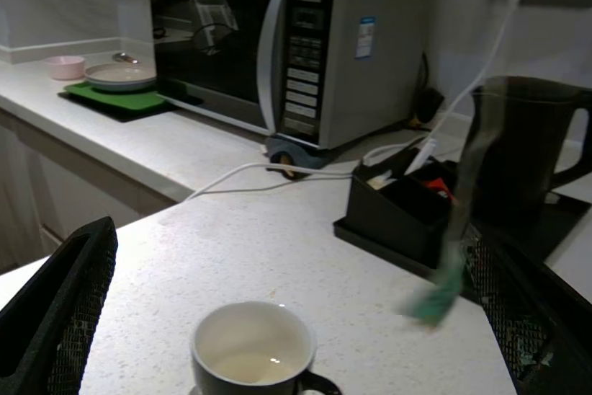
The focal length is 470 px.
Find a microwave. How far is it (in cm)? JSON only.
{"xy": [289, 63], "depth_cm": 75.2}
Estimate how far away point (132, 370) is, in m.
0.440
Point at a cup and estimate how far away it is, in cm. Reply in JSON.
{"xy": [253, 344], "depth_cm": 38.0}
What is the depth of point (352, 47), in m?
0.726
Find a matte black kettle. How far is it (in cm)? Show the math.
Position in the image: (519, 176)
Opposite edges: (523, 216), (545, 80)
Span in the image = √((545 - 523)² + (216 - 80)²) = 138 px
Physical span ≈ 17.6 cm
Distance = focal length × physical span / span in the image = 470 × 17.6 / 138 = 59.9 cm
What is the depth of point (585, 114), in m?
0.783
